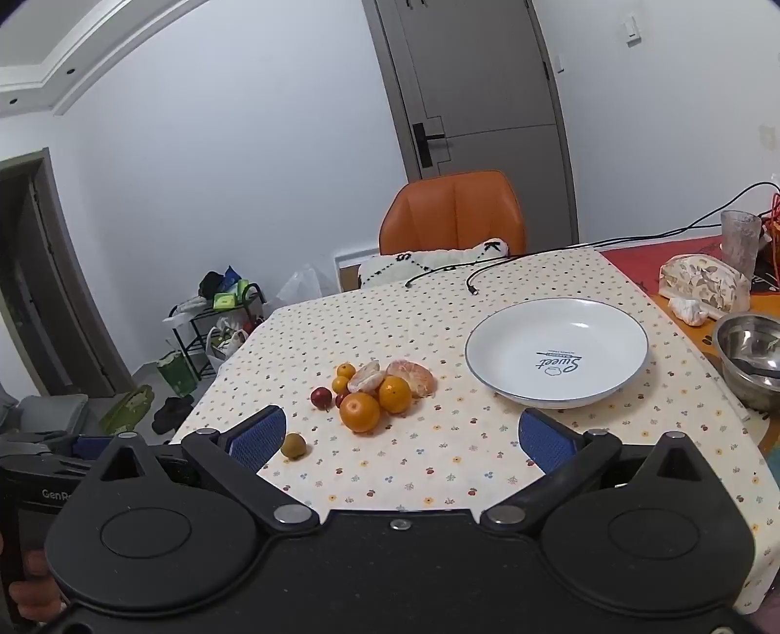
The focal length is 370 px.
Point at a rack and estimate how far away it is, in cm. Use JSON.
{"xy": [196, 346], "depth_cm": 216.5}
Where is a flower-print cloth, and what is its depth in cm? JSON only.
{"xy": [453, 452], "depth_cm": 32.2}
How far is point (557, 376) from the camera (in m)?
0.370
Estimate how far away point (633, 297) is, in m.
0.472
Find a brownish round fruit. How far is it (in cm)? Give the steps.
Position in the image: (359, 410)
Opposite edges: (341, 403), (378, 421)
Size in pixels = √((378 - 341)² + (421 - 403)²) = 41 px
Physical size ≈ 4.3 cm
Depth = focal length × physical size / size in pixels = 370 × 4.3 / 41 = 38.8 cm
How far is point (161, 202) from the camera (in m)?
1.874
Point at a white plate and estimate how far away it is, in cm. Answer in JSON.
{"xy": [556, 353], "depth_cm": 40.6}
